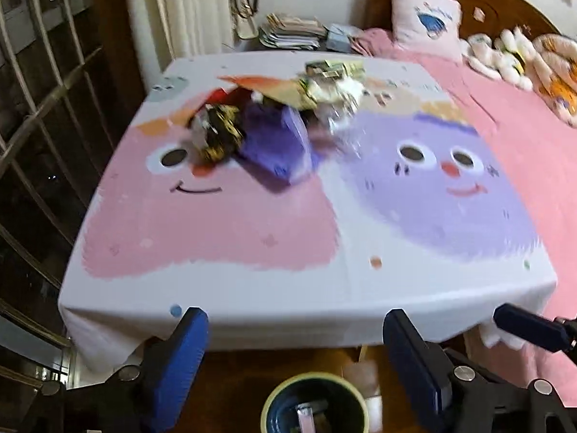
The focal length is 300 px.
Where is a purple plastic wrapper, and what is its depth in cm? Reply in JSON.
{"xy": [277, 143], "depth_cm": 39.3}
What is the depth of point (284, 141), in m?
0.390
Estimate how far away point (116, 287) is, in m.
0.314
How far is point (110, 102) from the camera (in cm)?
76.6
